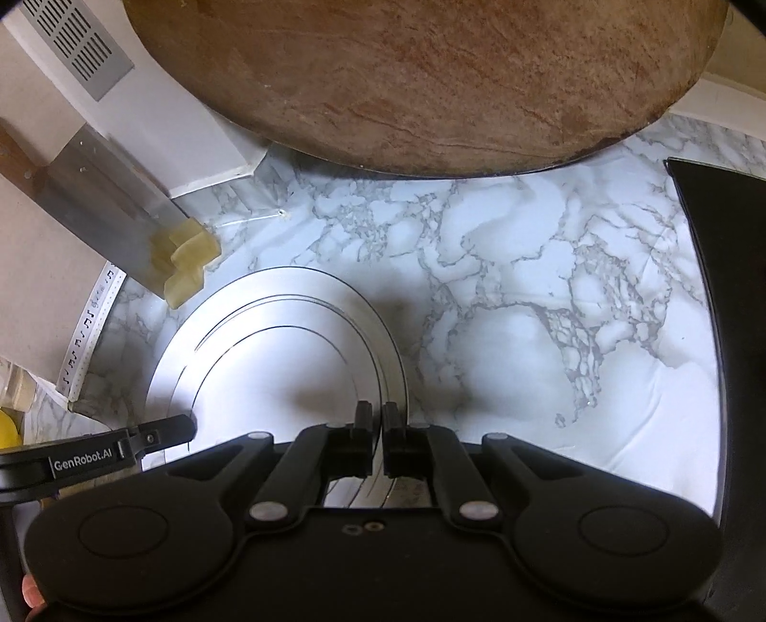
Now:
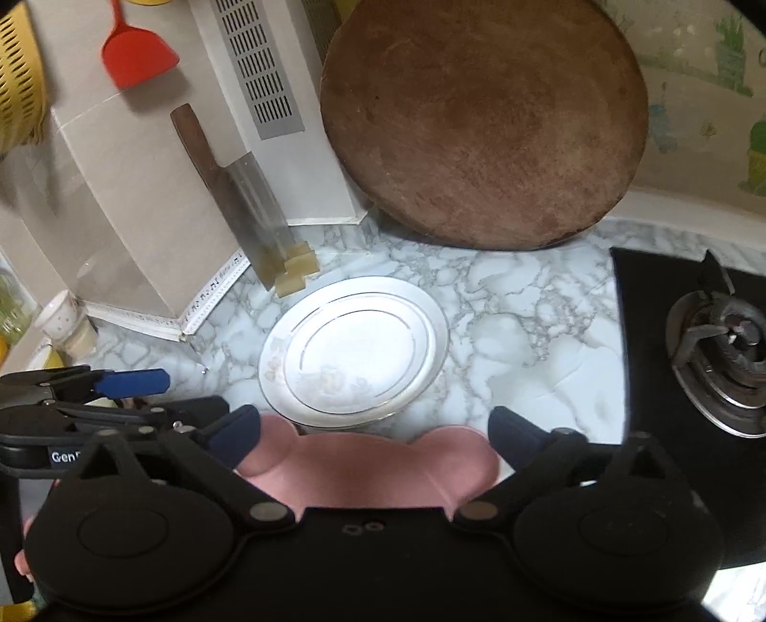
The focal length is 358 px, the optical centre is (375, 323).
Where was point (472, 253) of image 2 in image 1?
[444, 186]
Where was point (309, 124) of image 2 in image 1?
[135, 55]
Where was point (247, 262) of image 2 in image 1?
[122, 273]
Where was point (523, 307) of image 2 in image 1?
[548, 288]
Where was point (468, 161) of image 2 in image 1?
[403, 28]
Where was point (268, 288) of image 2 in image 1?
[162, 296]
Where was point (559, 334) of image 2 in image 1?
[616, 343]
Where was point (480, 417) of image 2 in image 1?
hidden
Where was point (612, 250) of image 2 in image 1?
[668, 164]
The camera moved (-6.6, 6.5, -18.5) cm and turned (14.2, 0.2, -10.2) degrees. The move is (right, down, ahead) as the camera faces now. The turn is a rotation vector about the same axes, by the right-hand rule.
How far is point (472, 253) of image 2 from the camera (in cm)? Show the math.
Same point in image 1: (444, 186)
Lens distortion: too large to triangulate
Depth by eye ≈ 47.2 cm
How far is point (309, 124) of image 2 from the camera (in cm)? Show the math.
Same point in image 1: (135, 55)
Lens distortion: too large to triangulate
Depth by eye ≈ 40.3 cm
